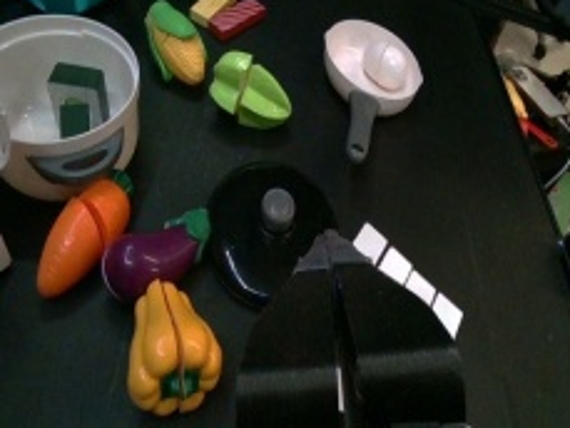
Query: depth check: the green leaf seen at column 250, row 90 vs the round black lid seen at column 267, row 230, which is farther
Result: I think the green leaf.
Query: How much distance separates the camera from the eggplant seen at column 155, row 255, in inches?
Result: That's 9.9 in.
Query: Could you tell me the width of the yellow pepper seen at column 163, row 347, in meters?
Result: Somewhere near 0.052 m.
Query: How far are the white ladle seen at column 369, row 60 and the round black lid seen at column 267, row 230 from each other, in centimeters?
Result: Estimated: 21.6 cm.
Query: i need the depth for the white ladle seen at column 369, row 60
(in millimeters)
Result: That's 439 mm.
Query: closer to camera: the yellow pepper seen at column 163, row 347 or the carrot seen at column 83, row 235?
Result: The yellow pepper, it seems.
